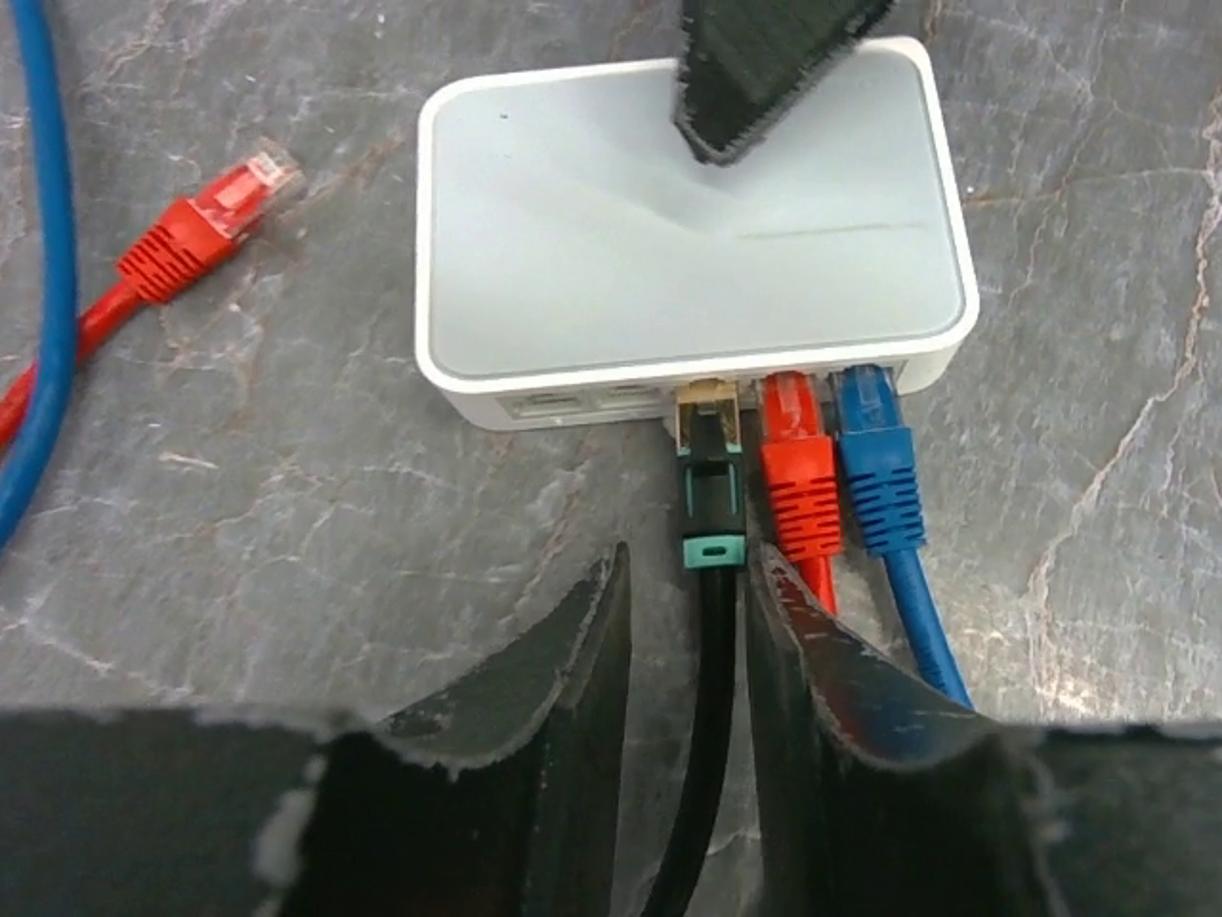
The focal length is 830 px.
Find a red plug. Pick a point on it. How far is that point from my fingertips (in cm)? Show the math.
Where the fingertips would meet: pixel (689, 564), depth ≈ 14.9 cm
Red plug: pixel (797, 449), depth ≈ 14.9 cm
Forward = object depth - fingertip depth = 14.9 - 14.9 = 0.0 cm
Right of the fingertips ≈ 1.9 cm
Down from the fingertips ≈ -2.0 cm
Distance = sqrt(forward^2 + right^2 + down^2) = sqrt(0.0^2 + 1.9^2 + (-2.0)^2) = 2.8 cm
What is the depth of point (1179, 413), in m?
0.166
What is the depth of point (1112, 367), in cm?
16.9
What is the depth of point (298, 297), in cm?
18.0
